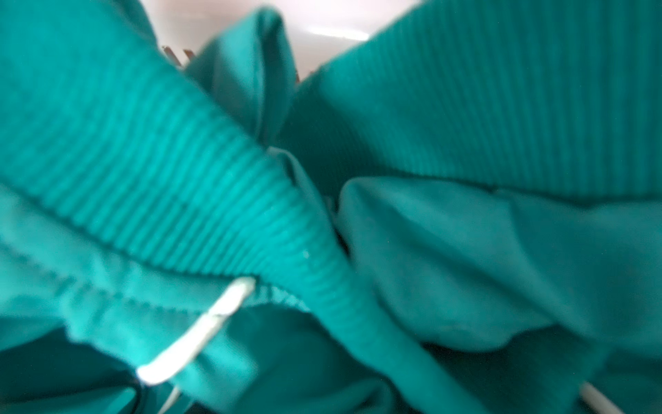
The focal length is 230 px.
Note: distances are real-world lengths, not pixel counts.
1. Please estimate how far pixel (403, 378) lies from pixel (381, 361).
0.006 metres
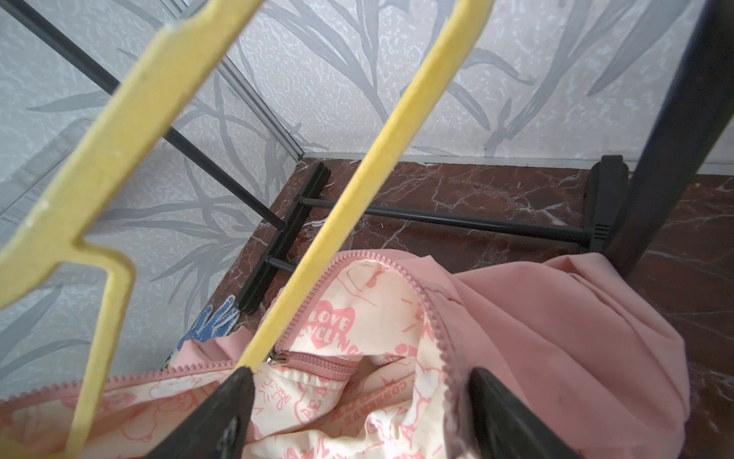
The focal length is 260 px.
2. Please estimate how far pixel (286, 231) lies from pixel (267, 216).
0.056 metres
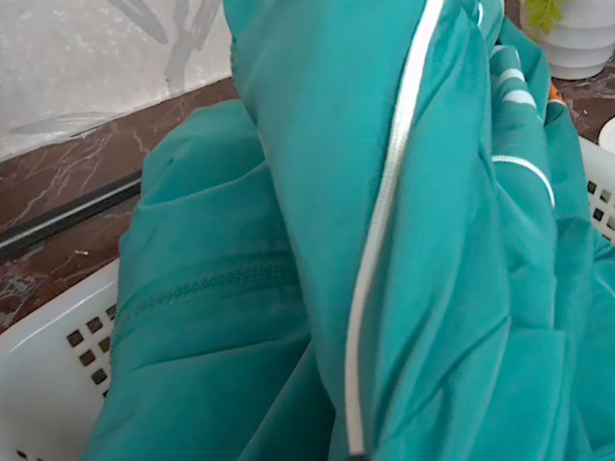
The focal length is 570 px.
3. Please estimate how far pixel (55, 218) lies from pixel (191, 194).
0.246 metres
